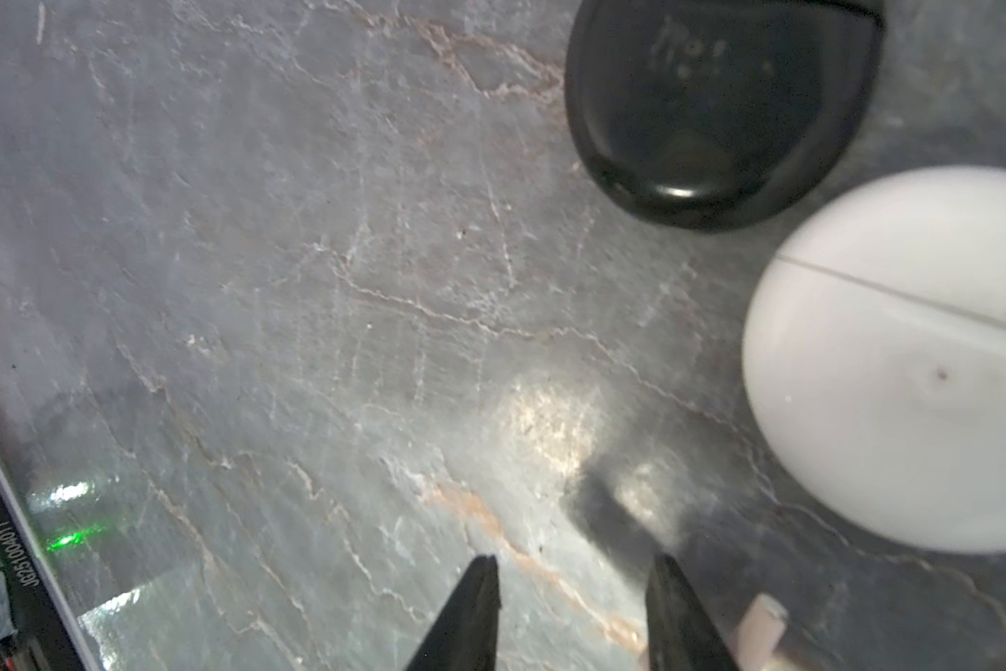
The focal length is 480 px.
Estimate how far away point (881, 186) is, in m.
0.07
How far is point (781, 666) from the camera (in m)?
0.09
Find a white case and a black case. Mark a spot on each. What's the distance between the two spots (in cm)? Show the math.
White case: at (968, 356), depth: about 6.1 cm
Black case: at (722, 60), depth: about 7.0 cm
Difference across the image: about 4.9 cm
Depth difference = 7.0 - 6.1 = 0.9 cm
Straight-line distance = sqrt(difference across the image^2 + depth difference^2) = sqrt(4.9^2 + 0.9^2) = 5.0 cm
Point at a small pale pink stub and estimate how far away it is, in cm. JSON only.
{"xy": [760, 627], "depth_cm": 9.4}
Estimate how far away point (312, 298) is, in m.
0.14
